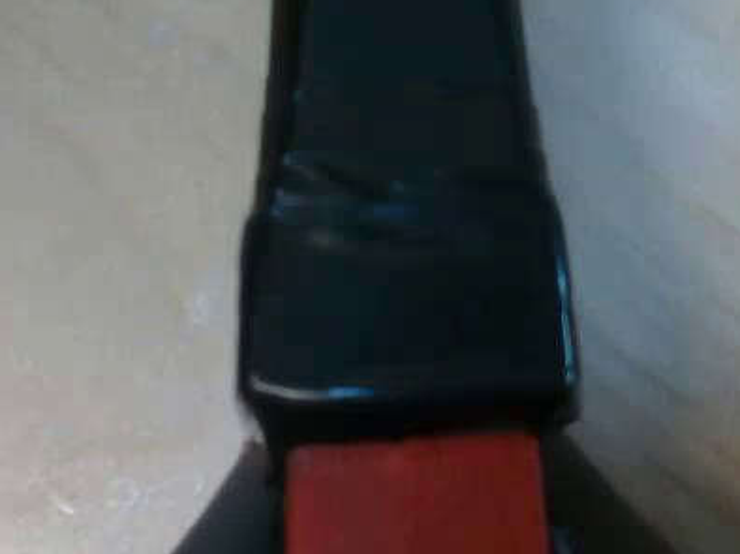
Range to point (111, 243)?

15.6 cm

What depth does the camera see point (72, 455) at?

14.9 cm

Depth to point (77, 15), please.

16.4 cm

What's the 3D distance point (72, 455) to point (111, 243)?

2.8 cm

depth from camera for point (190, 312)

15.3 cm

